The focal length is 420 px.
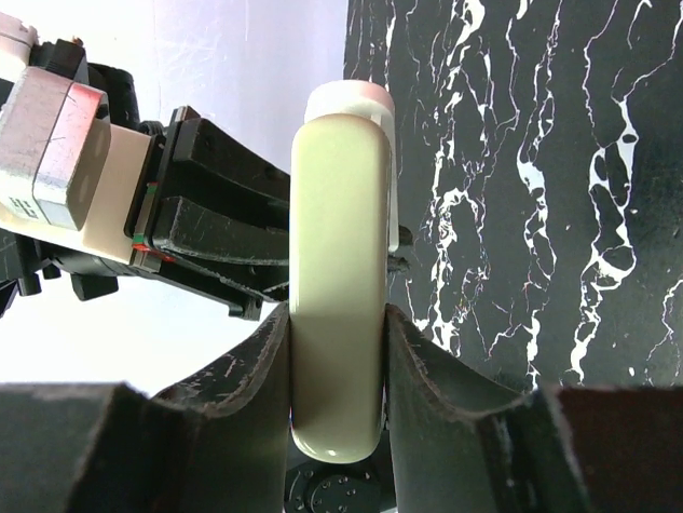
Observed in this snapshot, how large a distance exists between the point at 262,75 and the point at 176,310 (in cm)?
32.9

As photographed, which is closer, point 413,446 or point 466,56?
point 413,446

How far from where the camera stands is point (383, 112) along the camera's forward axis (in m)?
0.16

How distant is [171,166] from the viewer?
7.15 inches

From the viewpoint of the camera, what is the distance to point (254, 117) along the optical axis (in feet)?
1.77

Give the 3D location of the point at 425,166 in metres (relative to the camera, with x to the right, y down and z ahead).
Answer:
(0.076, -0.081, 0.380)

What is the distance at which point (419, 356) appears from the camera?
94 millimetres

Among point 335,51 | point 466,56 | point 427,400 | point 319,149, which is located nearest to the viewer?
point 427,400

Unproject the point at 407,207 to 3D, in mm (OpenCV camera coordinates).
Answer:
(64, -47, 409)

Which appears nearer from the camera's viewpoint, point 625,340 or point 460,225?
point 625,340

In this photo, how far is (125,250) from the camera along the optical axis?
17.8cm

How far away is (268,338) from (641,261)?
20.1 centimetres

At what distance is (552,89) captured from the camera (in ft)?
0.84

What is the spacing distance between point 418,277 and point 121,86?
0.912 ft

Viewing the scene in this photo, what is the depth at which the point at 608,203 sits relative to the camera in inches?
8.93

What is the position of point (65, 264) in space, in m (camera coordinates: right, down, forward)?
(-0.156, 0.004, 0.238)

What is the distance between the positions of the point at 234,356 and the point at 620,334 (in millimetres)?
217

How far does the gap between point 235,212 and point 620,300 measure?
0.21 meters

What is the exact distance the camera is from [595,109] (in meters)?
0.23

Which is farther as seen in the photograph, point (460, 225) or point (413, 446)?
point (460, 225)

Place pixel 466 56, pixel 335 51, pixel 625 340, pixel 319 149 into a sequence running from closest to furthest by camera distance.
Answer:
pixel 319 149
pixel 625 340
pixel 466 56
pixel 335 51

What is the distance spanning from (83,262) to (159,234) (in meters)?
0.10

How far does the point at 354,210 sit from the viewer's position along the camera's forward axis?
122 millimetres
